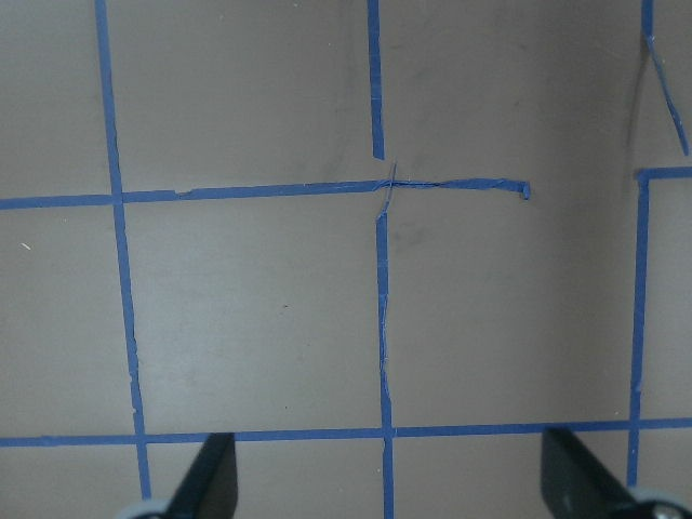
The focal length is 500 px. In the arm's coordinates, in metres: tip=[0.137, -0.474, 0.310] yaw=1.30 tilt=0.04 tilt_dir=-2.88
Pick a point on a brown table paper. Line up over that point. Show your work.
Brown table paper: pixel (250, 315)
Where the gripper would land: (371, 300)
Gap right in the picture ~ -0.117 m
Gap up in the picture ~ -0.013 m
Picture right, in the arm's axes = (cos(yaw), sin(yaw)) = (cos(1.30), sin(1.30)) = (0.267, 0.964)
Picture up, in the arm's axes = (-sin(yaw), cos(yaw)) = (-0.964, 0.267)
Move = gap right * picture right + gap up * picture up = -0.117 * (0.267, 0.964) + (-0.013) * (-0.964, 0.267) = (-0.019, -0.116) m
New position = tip + move = (0.137, -0.474) + (-0.019, -0.116) = (0.118, -0.590) m
Distance to move = sqrt((-0.019)**2 + (-0.116)**2) = 0.118 m
Lined up to begin with (within 0.02 m)? 0.118 >= 0.02, so no
